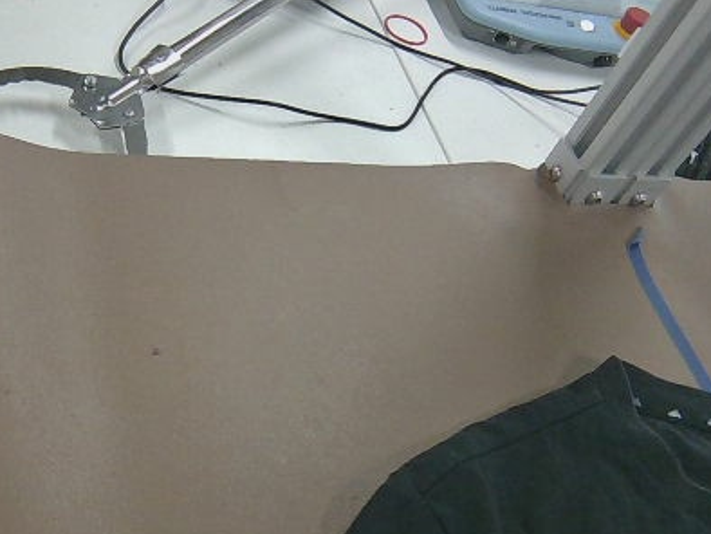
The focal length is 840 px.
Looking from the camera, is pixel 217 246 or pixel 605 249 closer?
pixel 217 246

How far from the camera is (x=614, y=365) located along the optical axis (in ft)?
1.333

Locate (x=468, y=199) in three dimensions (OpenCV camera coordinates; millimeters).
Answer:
(61, -37, 471)

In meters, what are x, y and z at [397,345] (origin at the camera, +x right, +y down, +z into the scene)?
(0.019, 0.036, 0.386)

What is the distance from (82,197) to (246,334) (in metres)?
0.100

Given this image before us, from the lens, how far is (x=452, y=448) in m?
0.347

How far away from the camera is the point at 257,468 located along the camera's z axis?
0.319 metres

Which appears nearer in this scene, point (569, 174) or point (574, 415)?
point (574, 415)

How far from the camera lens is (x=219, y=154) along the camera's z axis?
590mm

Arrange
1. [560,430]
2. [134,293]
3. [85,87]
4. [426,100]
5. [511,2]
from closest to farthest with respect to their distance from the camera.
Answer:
[134,293], [560,430], [85,87], [426,100], [511,2]

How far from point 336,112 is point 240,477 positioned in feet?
1.338

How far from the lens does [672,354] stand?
0.447 metres

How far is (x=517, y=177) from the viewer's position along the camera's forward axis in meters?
0.496

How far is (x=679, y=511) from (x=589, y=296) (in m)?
0.124

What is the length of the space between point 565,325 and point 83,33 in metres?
0.417

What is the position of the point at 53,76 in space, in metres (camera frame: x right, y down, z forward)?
(-0.202, -0.127, 0.553)

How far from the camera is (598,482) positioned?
36.8 centimetres

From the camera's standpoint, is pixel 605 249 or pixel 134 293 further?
pixel 605 249

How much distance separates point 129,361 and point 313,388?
0.078 metres

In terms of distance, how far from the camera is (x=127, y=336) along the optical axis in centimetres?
33.6

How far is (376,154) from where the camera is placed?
652 millimetres

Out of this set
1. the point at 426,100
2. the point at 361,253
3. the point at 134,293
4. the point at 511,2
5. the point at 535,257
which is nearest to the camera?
the point at 134,293

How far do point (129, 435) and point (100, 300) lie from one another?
65 mm
